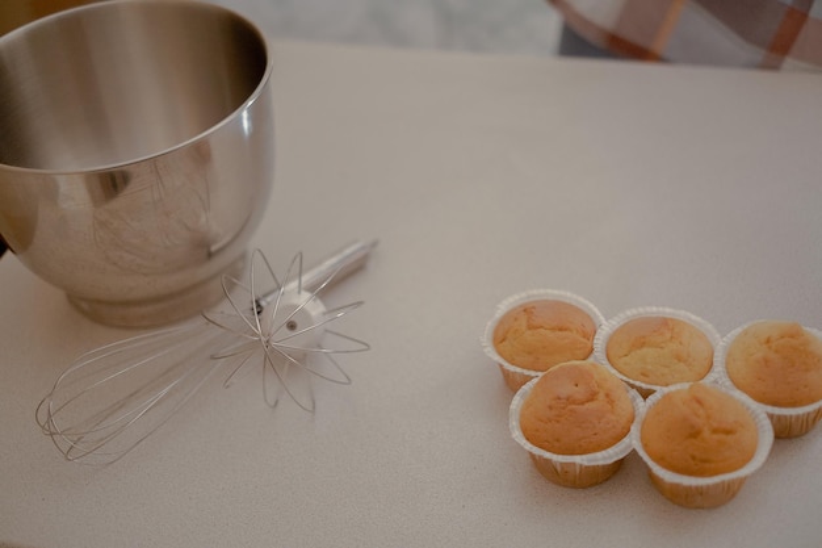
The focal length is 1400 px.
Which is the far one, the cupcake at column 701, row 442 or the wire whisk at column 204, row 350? the wire whisk
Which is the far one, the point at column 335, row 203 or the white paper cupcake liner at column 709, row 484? the point at column 335, row 203
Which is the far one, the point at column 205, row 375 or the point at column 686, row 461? the point at column 205, row 375
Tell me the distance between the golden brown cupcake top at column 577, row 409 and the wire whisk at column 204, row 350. 10.0 inches
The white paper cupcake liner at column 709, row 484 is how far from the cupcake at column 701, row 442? 0.9 inches
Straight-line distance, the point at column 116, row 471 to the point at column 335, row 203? 11.1 inches
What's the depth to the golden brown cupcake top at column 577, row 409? 29.8 inches
